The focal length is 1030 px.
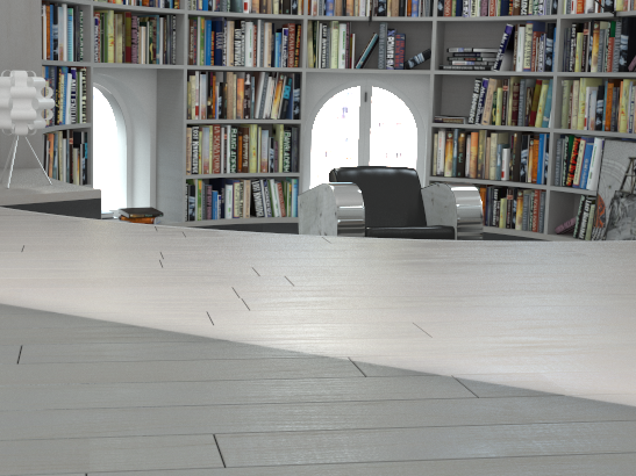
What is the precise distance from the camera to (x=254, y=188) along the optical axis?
299 inches

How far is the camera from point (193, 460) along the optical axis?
4.55ft

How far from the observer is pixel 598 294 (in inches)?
103

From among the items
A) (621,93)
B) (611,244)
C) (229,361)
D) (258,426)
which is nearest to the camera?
(258,426)

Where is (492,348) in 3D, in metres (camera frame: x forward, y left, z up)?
(2.04, -0.34, -0.22)

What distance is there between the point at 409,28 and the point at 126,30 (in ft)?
7.31

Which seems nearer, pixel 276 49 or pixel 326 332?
pixel 326 332

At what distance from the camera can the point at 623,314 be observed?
239 cm

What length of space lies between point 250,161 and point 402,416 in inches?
238

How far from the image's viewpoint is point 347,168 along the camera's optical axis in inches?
233

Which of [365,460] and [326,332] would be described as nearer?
[365,460]

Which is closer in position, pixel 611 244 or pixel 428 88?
pixel 611 244

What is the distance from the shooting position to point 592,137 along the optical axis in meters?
7.02

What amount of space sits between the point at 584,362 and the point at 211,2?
5.75m

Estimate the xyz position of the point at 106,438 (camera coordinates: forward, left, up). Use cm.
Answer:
(145, 30, -29)

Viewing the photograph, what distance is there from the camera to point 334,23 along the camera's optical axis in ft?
24.9

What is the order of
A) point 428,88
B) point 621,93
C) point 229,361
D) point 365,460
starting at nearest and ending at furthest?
1. point 365,460
2. point 229,361
3. point 621,93
4. point 428,88

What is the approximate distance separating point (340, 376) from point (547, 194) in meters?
5.63

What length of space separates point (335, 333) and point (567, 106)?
5.37 meters

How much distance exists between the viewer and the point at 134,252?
298 cm

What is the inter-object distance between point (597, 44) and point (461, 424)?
18.8 feet

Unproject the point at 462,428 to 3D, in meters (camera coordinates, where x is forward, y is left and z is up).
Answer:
(1.56, -0.21, -0.29)

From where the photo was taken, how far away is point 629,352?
2.05 m
